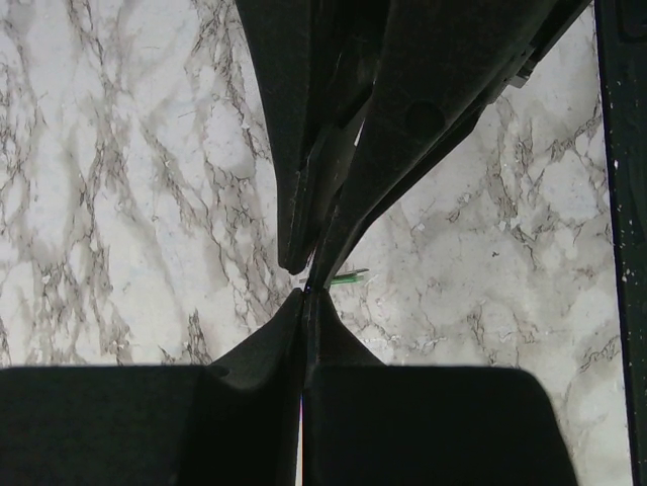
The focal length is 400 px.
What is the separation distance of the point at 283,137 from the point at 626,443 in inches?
15.02

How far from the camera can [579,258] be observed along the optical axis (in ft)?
1.061

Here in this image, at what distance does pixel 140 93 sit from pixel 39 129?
131 mm

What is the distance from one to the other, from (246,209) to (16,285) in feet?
0.951

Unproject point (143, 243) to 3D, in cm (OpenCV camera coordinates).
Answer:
(-19.0, -0.5, 40.8)

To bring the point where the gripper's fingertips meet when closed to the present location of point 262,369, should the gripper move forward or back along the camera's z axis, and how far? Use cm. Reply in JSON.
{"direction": "back", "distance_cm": 7.4}

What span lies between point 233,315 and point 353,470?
37.4 cm

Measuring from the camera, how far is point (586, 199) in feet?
1.057

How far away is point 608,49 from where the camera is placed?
1.043 ft

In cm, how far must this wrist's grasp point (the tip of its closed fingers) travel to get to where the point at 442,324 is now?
23.0

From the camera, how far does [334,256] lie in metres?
0.121

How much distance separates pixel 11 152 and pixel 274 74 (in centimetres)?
50.4

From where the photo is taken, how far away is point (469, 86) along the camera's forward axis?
0.066 metres

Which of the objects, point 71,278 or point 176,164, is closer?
point 176,164

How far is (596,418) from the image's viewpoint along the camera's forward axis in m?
0.321

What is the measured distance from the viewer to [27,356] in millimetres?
439

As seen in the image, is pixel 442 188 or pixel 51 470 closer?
pixel 51 470

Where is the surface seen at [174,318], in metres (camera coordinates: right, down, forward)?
(-0.155, 0.071, 0.400)

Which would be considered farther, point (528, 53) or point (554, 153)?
point (554, 153)

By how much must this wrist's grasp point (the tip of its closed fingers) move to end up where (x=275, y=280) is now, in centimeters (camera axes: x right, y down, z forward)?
(-4.2, 1.2, 22.9)

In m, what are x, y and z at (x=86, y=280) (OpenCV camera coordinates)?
(-0.259, 0.035, 0.423)

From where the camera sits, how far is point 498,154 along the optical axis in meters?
0.336

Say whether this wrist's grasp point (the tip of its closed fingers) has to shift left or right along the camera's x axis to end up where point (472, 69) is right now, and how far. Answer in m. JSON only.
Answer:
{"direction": "right", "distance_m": 0.030}

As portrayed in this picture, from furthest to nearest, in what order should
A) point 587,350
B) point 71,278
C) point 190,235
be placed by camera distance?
point 71,278
point 190,235
point 587,350

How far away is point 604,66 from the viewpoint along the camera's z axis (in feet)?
1.046

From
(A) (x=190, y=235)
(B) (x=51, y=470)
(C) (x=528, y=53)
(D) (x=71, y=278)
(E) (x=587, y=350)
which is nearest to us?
(B) (x=51, y=470)

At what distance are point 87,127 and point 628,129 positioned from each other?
51.3 centimetres
